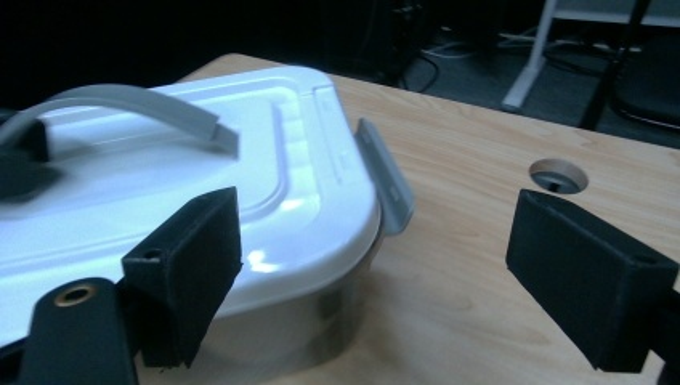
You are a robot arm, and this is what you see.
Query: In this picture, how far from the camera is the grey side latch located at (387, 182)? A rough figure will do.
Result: 20 centimeters
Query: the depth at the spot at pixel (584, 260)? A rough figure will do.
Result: 7 centimeters
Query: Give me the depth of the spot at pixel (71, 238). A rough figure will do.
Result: 16 centimeters
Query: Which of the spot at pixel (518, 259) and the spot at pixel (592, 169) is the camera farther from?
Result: the spot at pixel (592, 169)
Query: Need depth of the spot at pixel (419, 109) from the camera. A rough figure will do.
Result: 43 centimeters
